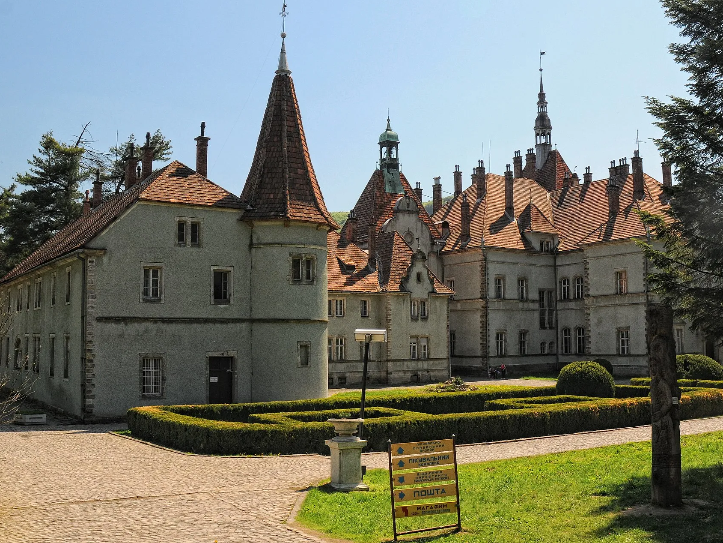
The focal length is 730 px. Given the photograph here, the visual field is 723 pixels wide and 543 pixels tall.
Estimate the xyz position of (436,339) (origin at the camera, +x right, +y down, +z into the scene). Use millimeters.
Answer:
(4672, 4208, 45608)

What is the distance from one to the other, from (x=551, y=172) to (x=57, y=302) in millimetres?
44921

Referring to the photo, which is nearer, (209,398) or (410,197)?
(209,398)

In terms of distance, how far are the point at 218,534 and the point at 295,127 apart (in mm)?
22448

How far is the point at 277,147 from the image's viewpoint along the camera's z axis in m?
30.2

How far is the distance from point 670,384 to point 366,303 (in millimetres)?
32392

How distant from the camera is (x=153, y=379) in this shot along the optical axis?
90.3ft

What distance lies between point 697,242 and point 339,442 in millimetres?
8151

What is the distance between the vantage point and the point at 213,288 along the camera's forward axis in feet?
94.9

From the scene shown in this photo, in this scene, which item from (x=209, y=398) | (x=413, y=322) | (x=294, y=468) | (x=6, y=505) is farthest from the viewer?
(x=413, y=322)

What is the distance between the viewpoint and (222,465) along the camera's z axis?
1696cm

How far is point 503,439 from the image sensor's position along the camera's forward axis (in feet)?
70.7

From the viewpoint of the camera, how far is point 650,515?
10.7 meters

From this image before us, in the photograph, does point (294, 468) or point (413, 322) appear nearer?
point (294, 468)

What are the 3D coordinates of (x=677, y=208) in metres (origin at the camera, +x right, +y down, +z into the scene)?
(6.39, -1.28, 14.72)

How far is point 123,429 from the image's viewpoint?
80.9 feet

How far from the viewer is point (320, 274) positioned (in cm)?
3020

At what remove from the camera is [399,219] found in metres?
49.7

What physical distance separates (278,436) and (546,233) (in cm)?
3994

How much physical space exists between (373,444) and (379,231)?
31.3m

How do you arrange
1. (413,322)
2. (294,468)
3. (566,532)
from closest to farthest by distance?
(566,532)
(294,468)
(413,322)

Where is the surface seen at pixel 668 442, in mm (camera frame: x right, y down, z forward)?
(4750, 2641, 11320)

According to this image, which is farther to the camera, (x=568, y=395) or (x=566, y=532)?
(x=568, y=395)
